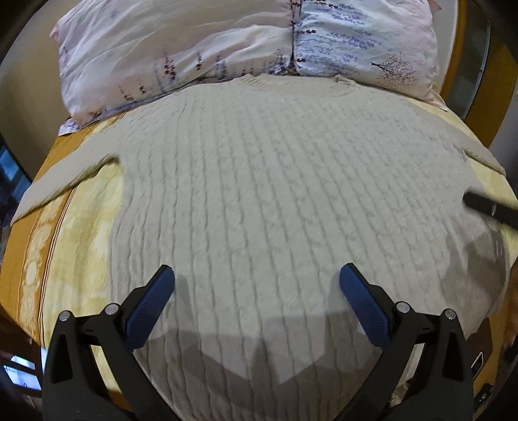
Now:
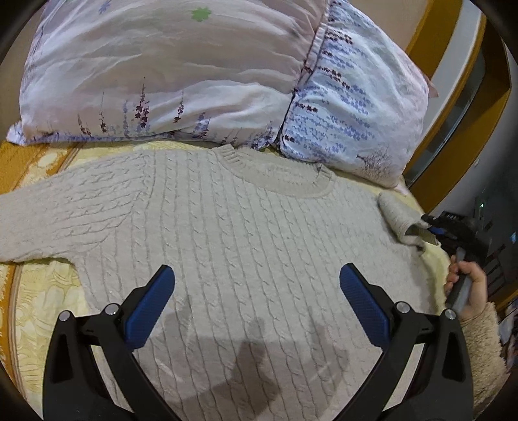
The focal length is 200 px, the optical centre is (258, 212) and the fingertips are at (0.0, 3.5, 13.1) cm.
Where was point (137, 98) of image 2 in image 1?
[163, 61]
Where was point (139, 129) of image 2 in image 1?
[171, 82]
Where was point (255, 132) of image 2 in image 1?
[267, 60]
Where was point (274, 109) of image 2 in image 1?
[277, 39]
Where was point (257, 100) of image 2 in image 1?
[259, 36]
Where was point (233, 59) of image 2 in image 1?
[229, 13]
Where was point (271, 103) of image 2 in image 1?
[273, 35]
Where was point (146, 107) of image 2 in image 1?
[172, 64]
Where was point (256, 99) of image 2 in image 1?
[258, 35]
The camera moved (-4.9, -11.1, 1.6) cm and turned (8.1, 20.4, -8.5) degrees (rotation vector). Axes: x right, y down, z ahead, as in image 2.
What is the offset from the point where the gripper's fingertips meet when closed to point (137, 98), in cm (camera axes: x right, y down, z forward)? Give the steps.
Match in image 1: (163, 61)
Lens distortion: too large to triangulate
Depth by eye ≈ 20.1 cm
Right of the camera ≈ -16.4 cm
Down from the camera ≈ -15.4 cm
From the fingertips = (right, down, depth) - fingertips = (-16.4, -15.4, 20.1) - (0.0, 3.5, 13.1) = (-16.4, -18.9, 7.0) cm
Is that point where the fingertips would close? no
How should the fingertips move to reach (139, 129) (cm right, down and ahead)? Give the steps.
Match in image 1: (171, 82)
Lens distortion: too large to triangulate
Depth by eye ≈ 23.7 cm
Right of the camera ≈ -17.4 cm
Down from the camera ≈ -12.2 cm
From the fingertips = (right, down, depth) - fingertips = (-17.4, -12.2, 23.7) - (0.0, 3.5, 13.1) = (-17.4, -15.7, 10.6) cm
Is that point where the fingertips would close? no
